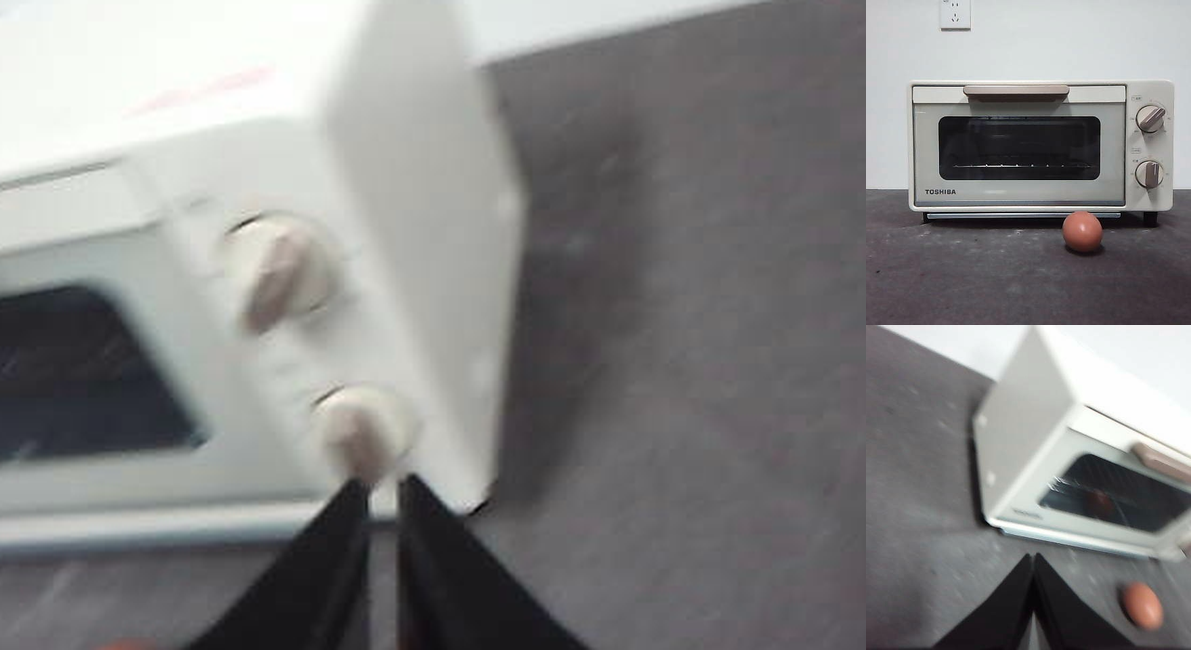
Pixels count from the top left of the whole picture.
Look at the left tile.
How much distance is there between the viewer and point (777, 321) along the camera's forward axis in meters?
0.436

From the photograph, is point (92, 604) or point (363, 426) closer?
point (363, 426)

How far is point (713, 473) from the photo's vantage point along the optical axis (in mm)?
383

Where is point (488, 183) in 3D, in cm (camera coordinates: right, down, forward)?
(2.5, -6.5, 43.6)

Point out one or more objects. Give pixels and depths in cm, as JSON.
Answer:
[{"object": "oven", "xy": [108, 233], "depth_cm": 30.0}]

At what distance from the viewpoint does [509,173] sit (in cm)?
47.8

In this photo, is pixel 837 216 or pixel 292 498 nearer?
pixel 292 498

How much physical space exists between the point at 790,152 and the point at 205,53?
34.3cm

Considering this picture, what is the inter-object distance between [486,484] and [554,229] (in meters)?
0.213

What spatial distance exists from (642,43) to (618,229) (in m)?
0.224

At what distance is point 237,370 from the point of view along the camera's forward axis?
0.335 meters

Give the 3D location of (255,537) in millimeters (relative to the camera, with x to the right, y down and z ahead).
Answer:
(-73, 87, 397)

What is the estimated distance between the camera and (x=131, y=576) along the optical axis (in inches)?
16.80

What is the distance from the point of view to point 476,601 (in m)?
0.089

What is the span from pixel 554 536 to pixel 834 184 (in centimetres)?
24.6

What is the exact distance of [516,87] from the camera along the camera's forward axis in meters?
0.688

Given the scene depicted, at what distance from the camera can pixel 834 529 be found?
13.80 inches

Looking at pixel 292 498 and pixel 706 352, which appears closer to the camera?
pixel 292 498
